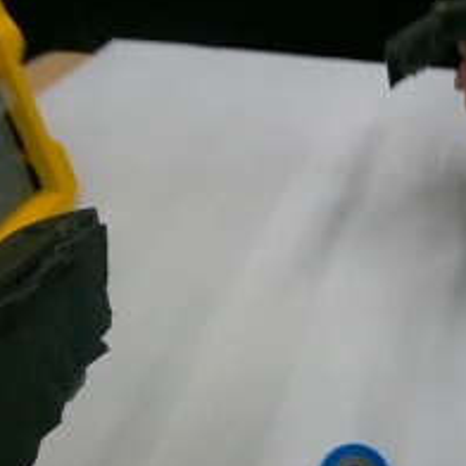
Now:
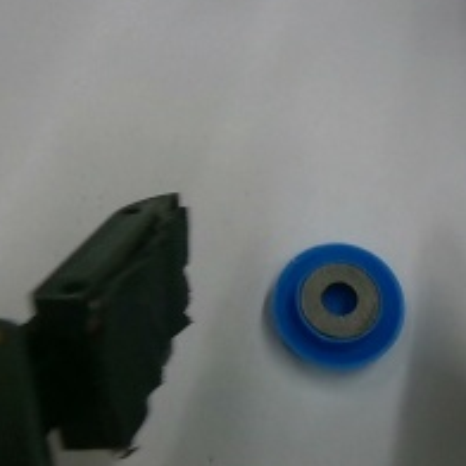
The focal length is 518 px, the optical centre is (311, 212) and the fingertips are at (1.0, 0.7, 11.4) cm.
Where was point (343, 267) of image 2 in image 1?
[358, 458]
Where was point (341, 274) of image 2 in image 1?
[356, 462]
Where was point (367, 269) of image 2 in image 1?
[371, 460]
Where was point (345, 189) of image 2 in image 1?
[363, 409]
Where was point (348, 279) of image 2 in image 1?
[360, 465]
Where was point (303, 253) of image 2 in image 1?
[335, 448]
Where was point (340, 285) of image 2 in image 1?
out of view
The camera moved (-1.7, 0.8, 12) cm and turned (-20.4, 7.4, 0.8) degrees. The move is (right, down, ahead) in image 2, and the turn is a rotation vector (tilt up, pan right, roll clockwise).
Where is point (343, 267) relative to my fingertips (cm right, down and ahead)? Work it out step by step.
Same point in image 1: (358, 458)
Lens distortion: small
Corrected for the turn = (358, 458) rotated by (20.4, -7.4, -0.8) degrees = (291, 257)
Disparity in x = 291 − 343 = -52 px
Pixels from centre = 291 − 311 = -20 px
Depth = (focal length × move right − pixels from centre × move ahead) / disparity = (518 × (-1.7) − (-20) × 12) / (-52) = (-880.6 − (-240)) / (-52) = -640.6 / (-52) = 12.3 cm
Right of the camera = (x − centre x) × depth / focal length = (343 − 311) × 12.3 / 518 = 0.8 cm
Down from the camera = (y − centre y) × depth / focal length = (267 − 212) × 12.3 / 518 = 1.3 cm
From the fingertips = (right, down, depth) − fingertips = (0.8, 1.3, 12.3) − (1.0, 0.7, 11.4) = (-0.2, 0.6, 0.9) cm
Would the fingertips close on that exact spot? maybe
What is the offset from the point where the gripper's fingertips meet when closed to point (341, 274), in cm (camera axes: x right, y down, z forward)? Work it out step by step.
Same point in image 1: (356, 462)
Lens distortion: small
Corrected for the turn = (356, 462) rotated by (20.4, -7.4, -0.8) degrees = (289, 260)
Disparity in x = 289 − 341 = -52 px
Pixels from centre = 289 − 311 = -22 px
Depth = (focal length × move right − pixels from centre × move ahead) / disparity = (518 × (-1.7) − (-22) × 12) / (-52) = (-880.6 − (-264)) / (-52) = -616.6 / (-52) = 11.9 cm
Right of the camera = (x − centre x) × depth / focal length = (341 − 311) × 11.9 / 518 = 0.7 cm
Down from the camera = (y − centre y) × depth / focal length = (274 − 212) × 11.9 / 518 = 1.4 cm
From the fingertips = (right, down, depth) − fingertips = (0.7, 1.4, 11.9) − (1.0, 0.7, 11.4) = (-0.3, 0.7, 0.5) cm
Would the fingertips close on that exact spot? yes
